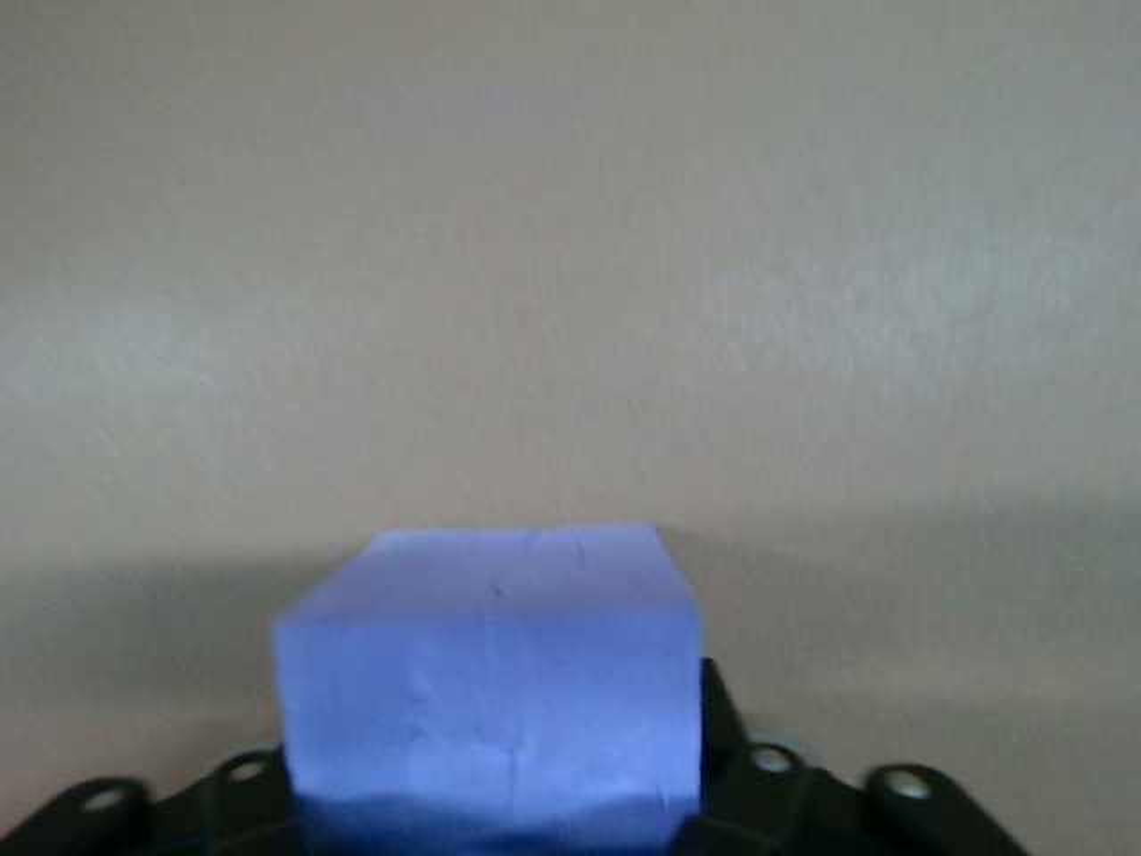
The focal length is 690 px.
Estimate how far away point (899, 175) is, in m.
0.160
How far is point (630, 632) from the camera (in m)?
0.097
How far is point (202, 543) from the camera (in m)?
0.164
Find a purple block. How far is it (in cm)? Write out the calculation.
Position in the image: (489, 687)
Opposite edges: (279, 695), (698, 687)
Apparent span = √((698 - 279)² + (695 - 687)²) = 419 px
Actual span ≈ 6.0 cm
Distance = focal length · actual span / apparent span = 690 · 6.0 / 419 = 9.9 cm
